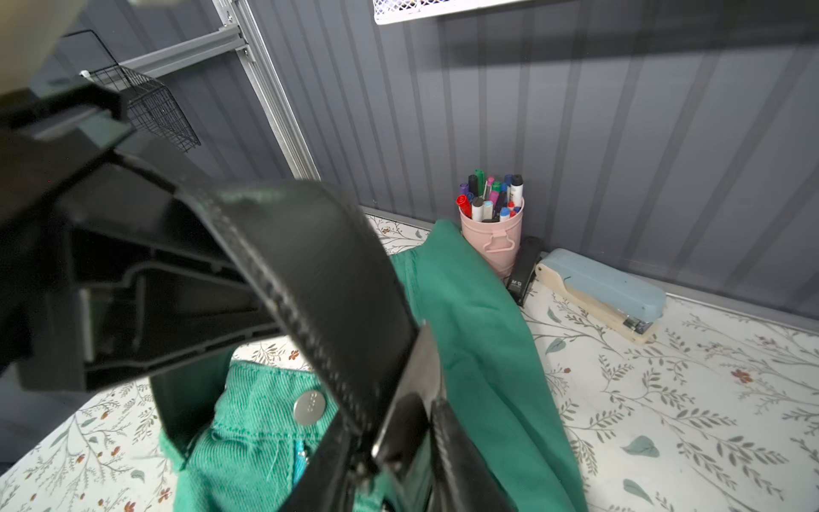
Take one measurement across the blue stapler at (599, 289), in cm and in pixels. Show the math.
Physical span: about 6.4 cm
Edge pixels: (588, 312), (611, 267)
Span in pixels = sqrt((611 - 588)^2 + (312 - 267)^2) = 51 px
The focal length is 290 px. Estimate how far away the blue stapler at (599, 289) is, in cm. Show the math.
Distance from the camera = focal length * physical span / span in pixels = 290 * 6.4 / 51 = 36.4 cm
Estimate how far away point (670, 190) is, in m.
0.356
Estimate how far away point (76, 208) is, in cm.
6.2
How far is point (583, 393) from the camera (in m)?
0.337
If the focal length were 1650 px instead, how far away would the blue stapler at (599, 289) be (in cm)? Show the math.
Distance from the camera = focal length * physical span / span in pixels = 1650 * 6.4 / 51 = 207.1 cm
